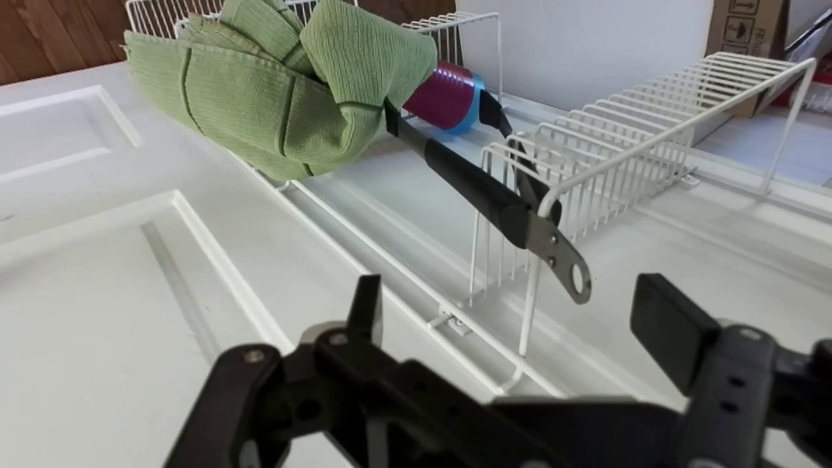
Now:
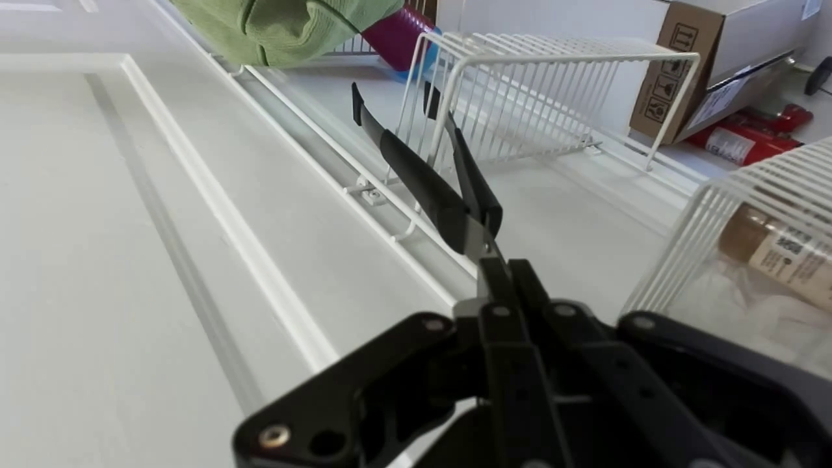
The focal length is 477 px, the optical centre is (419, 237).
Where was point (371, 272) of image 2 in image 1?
hidden
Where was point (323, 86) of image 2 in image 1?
[370, 172]
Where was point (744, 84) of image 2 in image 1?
[826, 31]
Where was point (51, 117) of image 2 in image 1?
[115, 292]
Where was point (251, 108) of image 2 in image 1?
[306, 226]
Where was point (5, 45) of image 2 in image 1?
[63, 215]
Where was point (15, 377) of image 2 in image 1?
out of view
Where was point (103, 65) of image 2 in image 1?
[155, 209]
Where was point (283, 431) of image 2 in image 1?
on the gripper
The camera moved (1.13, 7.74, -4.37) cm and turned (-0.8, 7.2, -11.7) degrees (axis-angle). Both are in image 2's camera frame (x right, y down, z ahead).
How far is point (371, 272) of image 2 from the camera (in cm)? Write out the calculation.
In image 1: hidden, so can't triangulate
Estimated depth ≈ 28.5 cm
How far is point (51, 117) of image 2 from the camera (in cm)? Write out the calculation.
In image 1: (115, 292)
Lens distortion: small
With the camera's turn undone = (115, 292) rotated by (0.8, -7.2, 11.7) degrees = (19, 215)
Disparity in y = 215 − 117 = 98 px
Pixels from centre = 215 − 237 = -22 px
Depth = (focal length × move down − pixels from centre × move ahead) / disparity = (477 × 7.74 − (-22) × (-4.37)) / 98 = (3691.98 − 96.14) / 98 = 3595.84 / 98 = 36.7 cm
